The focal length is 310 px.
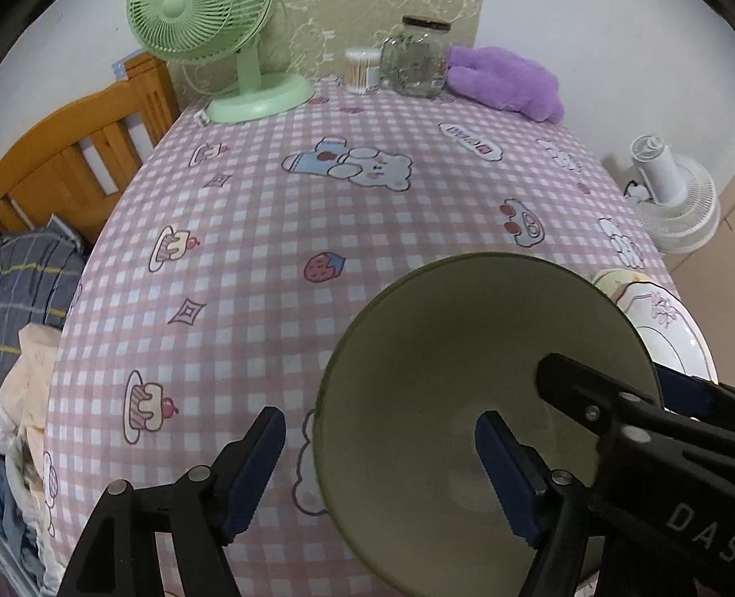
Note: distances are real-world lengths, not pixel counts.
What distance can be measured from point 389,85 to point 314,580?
59.6 centimetres

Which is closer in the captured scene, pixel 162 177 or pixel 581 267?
pixel 581 267

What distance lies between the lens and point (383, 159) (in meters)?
0.312

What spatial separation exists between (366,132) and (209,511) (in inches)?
15.27

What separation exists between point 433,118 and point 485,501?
1.446ft

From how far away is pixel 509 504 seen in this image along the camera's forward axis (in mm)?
69

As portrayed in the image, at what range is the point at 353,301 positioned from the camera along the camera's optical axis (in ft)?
0.720

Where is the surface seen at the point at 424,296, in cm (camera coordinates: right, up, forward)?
(2.1, 0.1, 11.4)

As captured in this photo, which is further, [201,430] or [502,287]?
[201,430]

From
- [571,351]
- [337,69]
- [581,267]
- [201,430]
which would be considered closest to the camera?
[571,351]

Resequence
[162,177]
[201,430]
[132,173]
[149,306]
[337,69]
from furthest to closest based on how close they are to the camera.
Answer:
[132,173], [337,69], [162,177], [149,306], [201,430]

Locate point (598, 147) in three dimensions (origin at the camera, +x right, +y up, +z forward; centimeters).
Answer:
(57.4, 40.6, 55.4)

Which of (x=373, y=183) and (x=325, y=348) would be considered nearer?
(x=325, y=348)

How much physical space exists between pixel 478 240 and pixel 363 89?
334 mm

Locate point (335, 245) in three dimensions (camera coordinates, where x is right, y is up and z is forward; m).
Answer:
(-0.025, 0.042, 0.244)

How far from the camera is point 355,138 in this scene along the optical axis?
33.5 cm

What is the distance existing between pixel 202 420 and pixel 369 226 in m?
0.196

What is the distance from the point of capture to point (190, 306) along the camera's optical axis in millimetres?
212

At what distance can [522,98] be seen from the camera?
398mm

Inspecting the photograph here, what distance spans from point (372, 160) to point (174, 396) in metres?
0.287

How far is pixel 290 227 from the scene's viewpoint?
0.254 m

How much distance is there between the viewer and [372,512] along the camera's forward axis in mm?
83

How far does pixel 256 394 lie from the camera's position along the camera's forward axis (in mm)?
182
